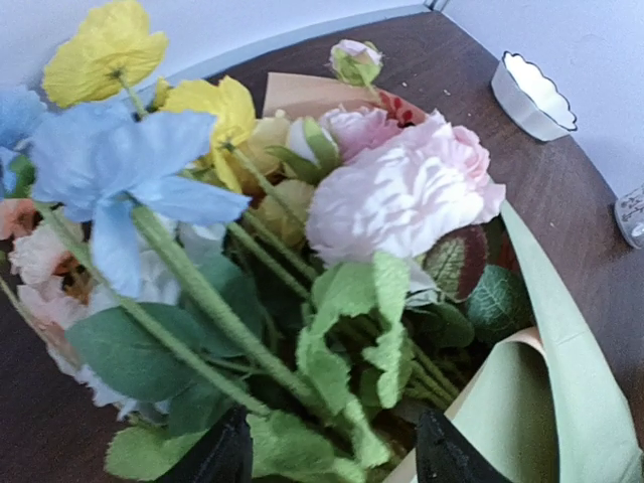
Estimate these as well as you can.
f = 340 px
distance from camera to the white bowl at (526, 95)? (Unit: millimeters)

324 millimetres

Which way and how far, horizontally and vertically, to line the fingers up with the white bowl at (526, 95)? (Unit: millimeters)

Right 227 millimetres, then up 121 millimetres

